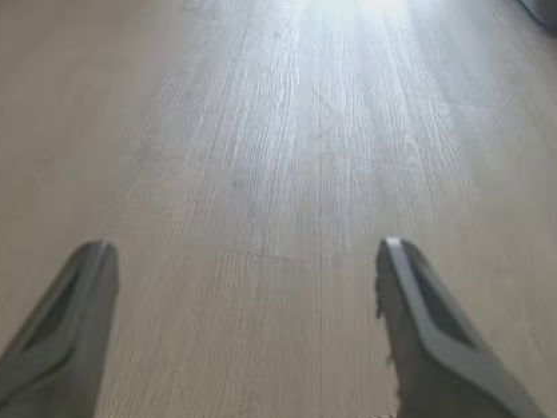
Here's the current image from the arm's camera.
| the point at x=553, y=287 range from camera | 0.916 meters |
| the point at x=553, y=393 range from camera | 0.750 meters |
| the point at x=362, y=36 range from camera | 1.690 meters |
| the point at x=533, y=187 range from camera | 1.141 meters |
| the point at x=283, y=164 range from camera | 1.100 meters |
| the point at x=532, y=76 range from camera | 1.599 meters |
| the point at x=553, y=287 / the point at x=372, y=87 distance | 0.657 meters |
| depth at the point at x=372, y=87 | 1.424 meters |
